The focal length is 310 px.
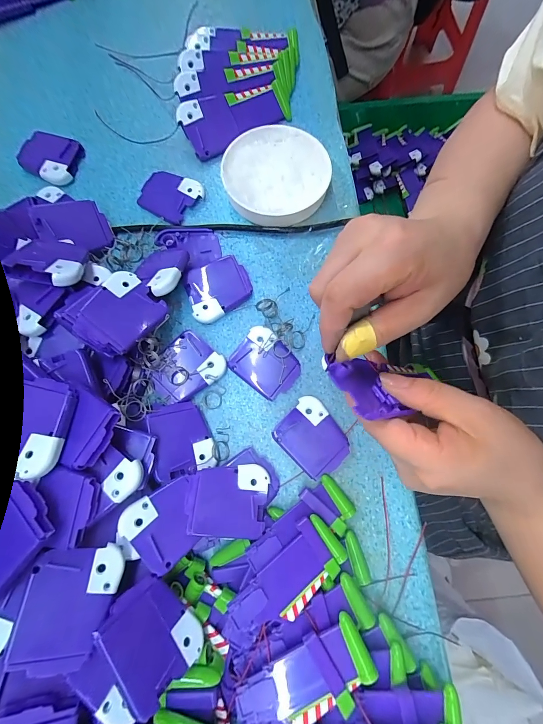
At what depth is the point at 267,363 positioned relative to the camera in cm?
28.6

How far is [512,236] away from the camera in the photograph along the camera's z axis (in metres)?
0.22

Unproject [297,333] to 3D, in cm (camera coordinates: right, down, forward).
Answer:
(2.5, -2.8, 29.7)

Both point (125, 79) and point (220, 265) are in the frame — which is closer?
point (220, 265)

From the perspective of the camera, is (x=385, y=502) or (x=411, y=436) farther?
(x=385, y=502)

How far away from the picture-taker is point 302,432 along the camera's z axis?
0.27 metres

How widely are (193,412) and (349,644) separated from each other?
20.1 cm

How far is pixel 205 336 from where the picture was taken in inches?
11.74

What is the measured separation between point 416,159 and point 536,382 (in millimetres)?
616

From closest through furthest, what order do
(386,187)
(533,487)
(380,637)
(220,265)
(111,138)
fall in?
(533,487) → (380,637) → (220,265) → (111,138) → (386,187)

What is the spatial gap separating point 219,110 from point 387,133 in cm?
51.2

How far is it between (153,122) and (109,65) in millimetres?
101

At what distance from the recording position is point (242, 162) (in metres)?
0.31

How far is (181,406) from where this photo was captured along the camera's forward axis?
0.886 feet

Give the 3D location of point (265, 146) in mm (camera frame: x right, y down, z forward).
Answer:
(-6, -223, 318)

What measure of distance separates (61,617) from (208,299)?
24.7cm

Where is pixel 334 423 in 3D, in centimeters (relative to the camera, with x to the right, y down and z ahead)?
(5.6, 5.5, 27.4)

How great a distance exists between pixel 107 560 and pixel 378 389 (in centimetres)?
21.3

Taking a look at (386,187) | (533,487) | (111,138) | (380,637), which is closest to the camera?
(533,487)

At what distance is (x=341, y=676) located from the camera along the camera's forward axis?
0.673 ft

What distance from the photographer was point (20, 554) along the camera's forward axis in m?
0.18

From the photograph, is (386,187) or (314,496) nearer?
(314,496)

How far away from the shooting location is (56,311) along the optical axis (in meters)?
0.25
